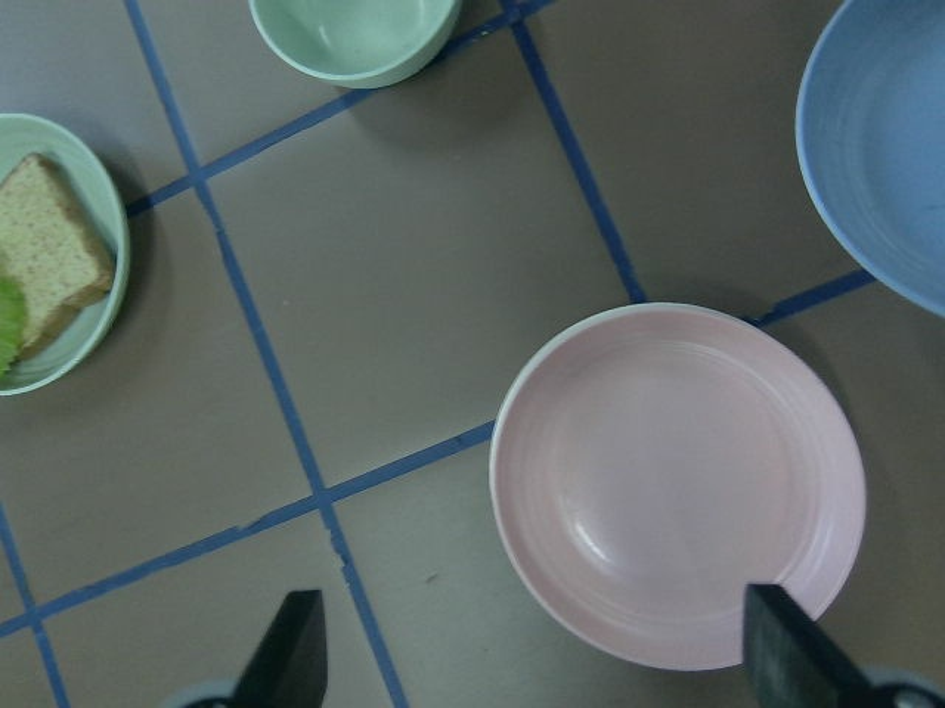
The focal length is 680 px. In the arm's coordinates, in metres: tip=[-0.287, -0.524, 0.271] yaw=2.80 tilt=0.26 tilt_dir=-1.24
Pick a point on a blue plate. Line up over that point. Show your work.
Blue plate: pixel (871, 103)
Going straight down, the gripper lands at: (573, 486)
Gap right in the image ≈ 0.179 m
Gap up in the image ≈ 0.219 m
Image right, in the arm's axes = (cos(yaw), sin(yaw)) = (cos(2.80), sin(2.80)) = (-0.942, 0.335)
Image up, in the arm's axes = (-sin(yaw), cos(yaw)) = (-0.335, -0.942)
Move = gap right * image right + gap up * image up = 0.179 * (-0.942, 0.335) + 0.219 * (-0.335, -0.942) = (-0.242, -0.146) m
Goal = tip + move = (-0.287, -0.524) + (-0.242, -0.146) = (-0.529, -0.670) m
Length of the move = sqrt((-0.242)^2 + (-0.146)^2) = 0.283 m
Already lined up (within 0.02 m)? 0.283 >= 0.02, so no
